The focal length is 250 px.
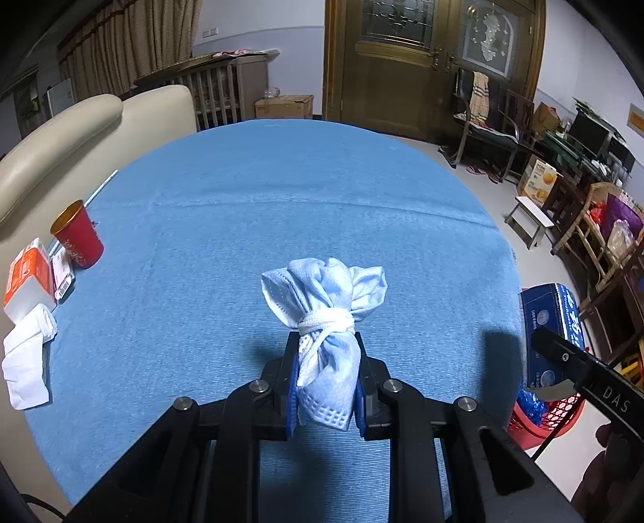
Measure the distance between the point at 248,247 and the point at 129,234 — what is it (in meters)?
0.207

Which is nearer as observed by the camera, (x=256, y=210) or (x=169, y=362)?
(x=169, y=362)

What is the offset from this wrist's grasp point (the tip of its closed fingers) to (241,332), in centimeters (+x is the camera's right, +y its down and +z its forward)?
(-6.8, 1.4, 7.0)

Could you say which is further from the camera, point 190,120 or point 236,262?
point 190,120

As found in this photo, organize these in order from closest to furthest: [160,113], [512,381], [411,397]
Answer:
[411,397] < [512,381] < [160,113]

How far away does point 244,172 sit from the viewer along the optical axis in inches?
14.82

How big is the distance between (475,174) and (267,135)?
210.0 centimetres

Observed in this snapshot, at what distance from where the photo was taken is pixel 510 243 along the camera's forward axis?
4.013 ft

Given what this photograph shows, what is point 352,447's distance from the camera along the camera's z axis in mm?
144

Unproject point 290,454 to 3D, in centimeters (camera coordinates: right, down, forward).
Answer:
(-2.1, 12.5, 14.0)

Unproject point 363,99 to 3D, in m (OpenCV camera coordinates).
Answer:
(0.424, -1.776, 1.990)

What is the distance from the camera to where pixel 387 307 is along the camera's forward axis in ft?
0.717

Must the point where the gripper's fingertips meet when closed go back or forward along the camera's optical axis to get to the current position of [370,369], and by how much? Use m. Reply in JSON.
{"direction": "back", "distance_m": 0.044}

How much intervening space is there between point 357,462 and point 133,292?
0.276 meters

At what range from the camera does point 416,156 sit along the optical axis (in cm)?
44.6

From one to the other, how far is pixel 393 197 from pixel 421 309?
18.6cm

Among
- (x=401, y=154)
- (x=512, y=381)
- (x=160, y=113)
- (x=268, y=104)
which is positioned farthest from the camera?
(x=268, y=104)

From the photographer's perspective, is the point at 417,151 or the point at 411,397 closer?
the point at 411,397

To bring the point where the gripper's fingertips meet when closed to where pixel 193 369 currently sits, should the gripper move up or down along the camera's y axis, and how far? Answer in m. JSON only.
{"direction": "down", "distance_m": 0.043}

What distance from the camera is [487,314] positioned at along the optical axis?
8.32 inches

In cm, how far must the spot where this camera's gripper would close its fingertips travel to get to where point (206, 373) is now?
11.2

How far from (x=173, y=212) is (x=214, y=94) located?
193.0 centimetres

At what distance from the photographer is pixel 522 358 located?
0.586ft

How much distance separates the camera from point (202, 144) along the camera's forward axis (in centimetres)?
48.3

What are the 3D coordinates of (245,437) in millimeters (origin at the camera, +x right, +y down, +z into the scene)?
(-20, 42, 52)

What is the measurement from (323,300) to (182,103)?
96.1 cm

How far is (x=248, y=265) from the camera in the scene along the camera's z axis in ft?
0.811
